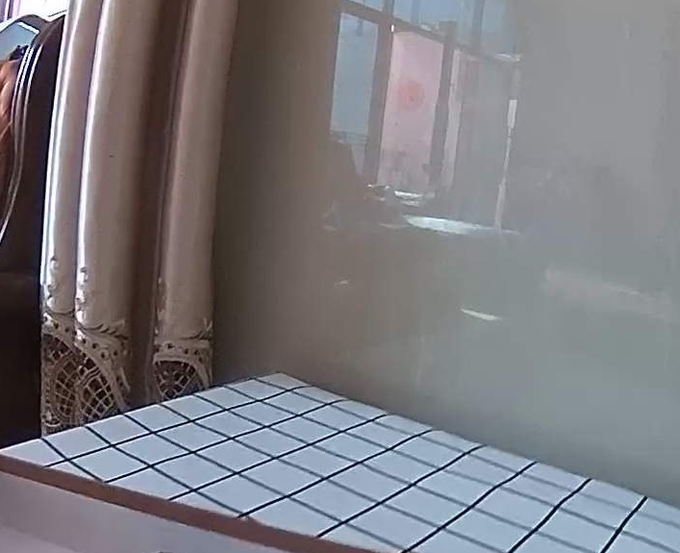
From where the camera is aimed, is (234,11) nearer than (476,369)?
No

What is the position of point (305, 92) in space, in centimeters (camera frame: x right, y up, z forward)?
(-3.8, 19.3, 73.3)

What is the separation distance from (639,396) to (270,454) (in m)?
0.29

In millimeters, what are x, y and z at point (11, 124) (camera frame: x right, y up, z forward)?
(-415, 211, 836)

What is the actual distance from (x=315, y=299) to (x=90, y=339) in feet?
0.78

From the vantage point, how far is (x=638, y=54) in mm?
527

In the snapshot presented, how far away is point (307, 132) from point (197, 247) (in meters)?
0.16

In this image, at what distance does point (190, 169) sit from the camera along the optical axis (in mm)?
720

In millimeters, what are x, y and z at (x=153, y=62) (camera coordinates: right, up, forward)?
(-193, 229, 711)

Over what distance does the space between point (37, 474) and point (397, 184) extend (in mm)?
423

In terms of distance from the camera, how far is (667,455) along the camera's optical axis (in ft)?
1.68

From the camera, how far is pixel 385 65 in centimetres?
67.3

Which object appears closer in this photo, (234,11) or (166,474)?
(166,474)

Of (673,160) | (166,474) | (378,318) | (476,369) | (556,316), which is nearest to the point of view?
(166,474)

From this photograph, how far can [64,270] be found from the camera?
2.403 feet

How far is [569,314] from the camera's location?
56.6 centimetres

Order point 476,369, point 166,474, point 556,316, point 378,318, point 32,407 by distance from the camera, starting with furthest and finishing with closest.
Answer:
point 32,407 > point 378,318 > point 476,369 > point 556,316 > point 166,474

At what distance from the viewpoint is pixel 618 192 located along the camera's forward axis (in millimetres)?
540

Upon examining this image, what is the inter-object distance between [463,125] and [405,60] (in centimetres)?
9.2

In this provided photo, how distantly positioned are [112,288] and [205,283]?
9.9 centimetres

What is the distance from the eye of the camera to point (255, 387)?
679 millimetres

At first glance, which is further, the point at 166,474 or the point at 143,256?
the point at 143,256

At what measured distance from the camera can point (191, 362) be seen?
75.5cm
